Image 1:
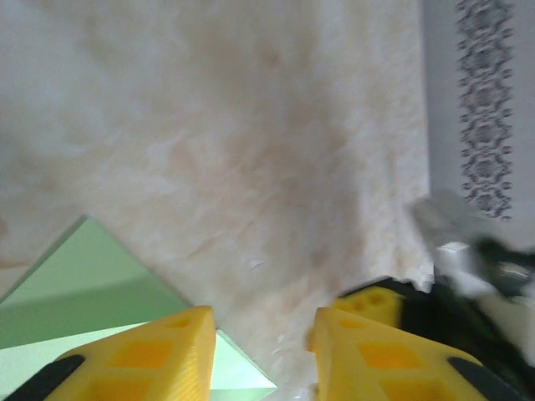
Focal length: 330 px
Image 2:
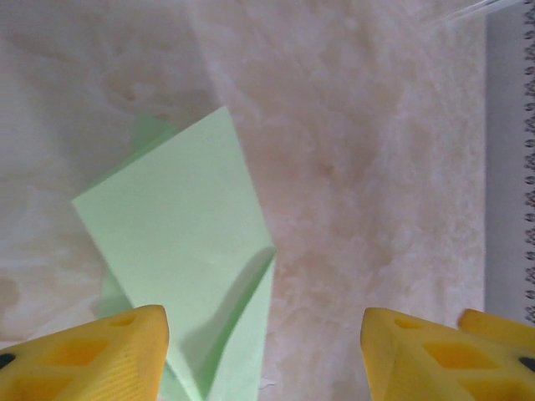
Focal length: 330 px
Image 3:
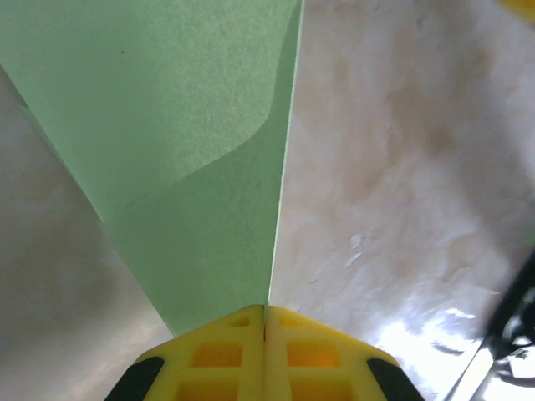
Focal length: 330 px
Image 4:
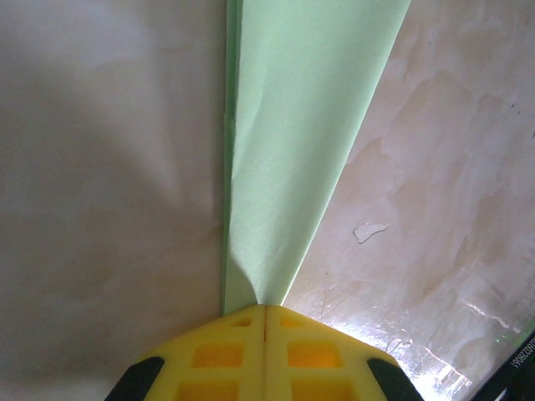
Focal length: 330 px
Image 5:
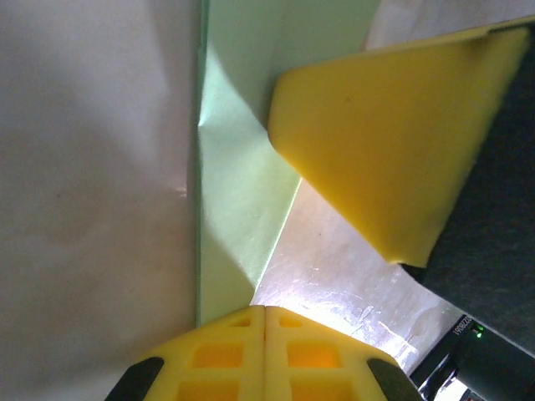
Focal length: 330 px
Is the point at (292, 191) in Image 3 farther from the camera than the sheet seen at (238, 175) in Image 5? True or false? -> True
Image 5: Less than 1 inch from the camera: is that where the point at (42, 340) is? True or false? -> False
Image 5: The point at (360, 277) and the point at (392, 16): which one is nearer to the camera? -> point at (392, 16)
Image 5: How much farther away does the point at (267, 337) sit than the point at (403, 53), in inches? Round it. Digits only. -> 1
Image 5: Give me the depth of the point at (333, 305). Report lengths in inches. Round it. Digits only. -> 5
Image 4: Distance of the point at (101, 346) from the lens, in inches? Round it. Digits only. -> 3
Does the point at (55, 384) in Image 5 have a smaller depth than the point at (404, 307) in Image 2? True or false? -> True
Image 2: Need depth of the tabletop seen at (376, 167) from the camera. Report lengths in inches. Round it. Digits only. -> 12
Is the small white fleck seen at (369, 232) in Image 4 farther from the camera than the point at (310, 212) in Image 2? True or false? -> False
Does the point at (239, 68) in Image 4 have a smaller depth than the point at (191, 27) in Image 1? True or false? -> True
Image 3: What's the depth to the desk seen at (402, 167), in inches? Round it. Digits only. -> 7
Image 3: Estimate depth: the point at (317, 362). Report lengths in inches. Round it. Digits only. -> 3
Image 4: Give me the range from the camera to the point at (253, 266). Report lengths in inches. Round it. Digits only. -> 3
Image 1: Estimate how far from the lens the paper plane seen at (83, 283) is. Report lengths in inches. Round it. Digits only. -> 6
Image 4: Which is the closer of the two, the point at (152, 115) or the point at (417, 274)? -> point at (152, 115)
